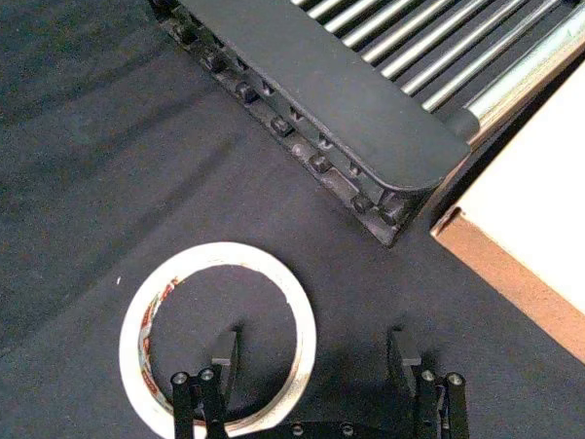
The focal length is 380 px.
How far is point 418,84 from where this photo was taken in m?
0.220

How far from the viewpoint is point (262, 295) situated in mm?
195

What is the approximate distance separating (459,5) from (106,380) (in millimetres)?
301

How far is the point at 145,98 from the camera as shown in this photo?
246 mm

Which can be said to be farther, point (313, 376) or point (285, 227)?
point (285, 227)

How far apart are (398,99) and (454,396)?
0.113m

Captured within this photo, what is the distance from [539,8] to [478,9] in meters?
0.036

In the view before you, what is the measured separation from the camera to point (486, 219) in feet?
0.542

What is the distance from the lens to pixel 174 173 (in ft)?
0.735

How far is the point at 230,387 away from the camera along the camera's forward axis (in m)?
0.159

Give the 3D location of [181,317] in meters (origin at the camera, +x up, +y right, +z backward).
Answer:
(-0.050, -0.056, -0.193)

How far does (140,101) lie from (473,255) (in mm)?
214

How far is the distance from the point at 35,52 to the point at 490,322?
12.93 inches

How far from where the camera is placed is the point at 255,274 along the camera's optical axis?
19.9 centimetres

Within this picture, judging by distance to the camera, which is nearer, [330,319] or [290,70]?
[290,70]

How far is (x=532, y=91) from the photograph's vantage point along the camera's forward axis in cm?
16.8

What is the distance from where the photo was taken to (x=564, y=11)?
0.806 ft

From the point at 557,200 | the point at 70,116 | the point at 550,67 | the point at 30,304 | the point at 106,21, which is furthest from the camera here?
the point at 106,21

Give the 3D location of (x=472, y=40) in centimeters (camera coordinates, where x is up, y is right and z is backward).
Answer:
(10.9, 10.9, -23.1)

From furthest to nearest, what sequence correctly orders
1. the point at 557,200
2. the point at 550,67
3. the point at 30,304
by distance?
the point at 30,304
the point at 557,200
the point at 550,67

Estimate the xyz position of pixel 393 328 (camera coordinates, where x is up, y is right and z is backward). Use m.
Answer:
(-0.053, 0.050, -0.185)

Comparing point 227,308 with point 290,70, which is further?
point 227,308

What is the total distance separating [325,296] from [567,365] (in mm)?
119
